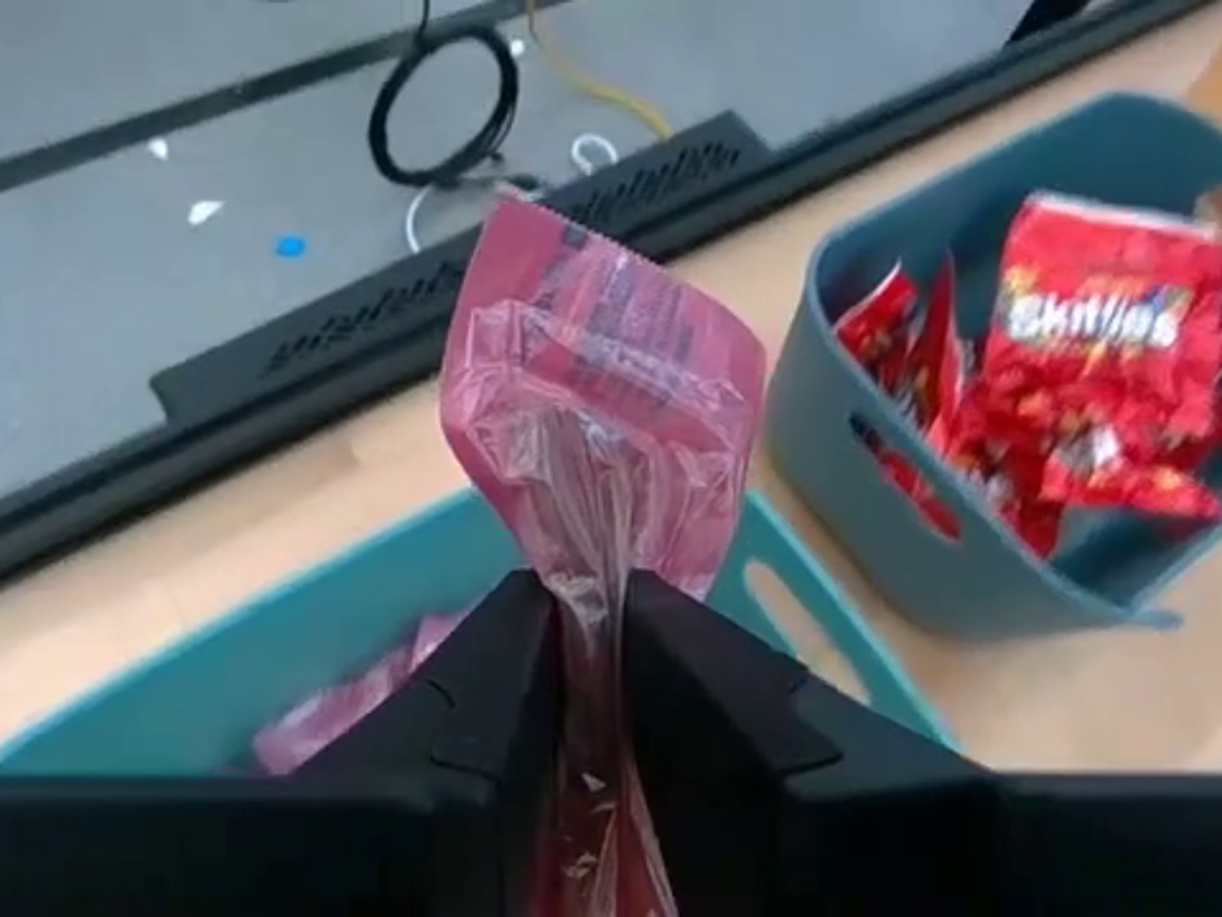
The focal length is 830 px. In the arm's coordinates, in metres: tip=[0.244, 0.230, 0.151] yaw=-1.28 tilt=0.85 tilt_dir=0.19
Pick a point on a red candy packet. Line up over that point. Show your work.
Red candy packet: at (604, 368)
Going straight down, the gripper lands at: (595, 612)
Gap right in the picture: about 0.000 m
Gap up in the picture: about 0.026 m
Picture right, in the arm's axes = (cos(yaw), sin(yaw)) = (cos(-1.28), sin(-1.28)) = (0.287, -0.958)
Picture up, in the arm's axes = (-sin(yaw), cos(yaw)) = (0.958, 0.287)
Move = gap right * picture right + gap up * picture up = 0.000 * (0.287, -0.958) + 0.026 * (0.958, 0.287) = (0.025, 0.007) m
Goal = tip + move = (0.244, 0.230) + (0.025, 0.007) = (0.269, 0.237) m
Length of the move = sqrt(0.025^2 + 0.007^2) = 0.026 m
Lined up before moving (within 0.02 m)? 0.026 >= 0.02, so no
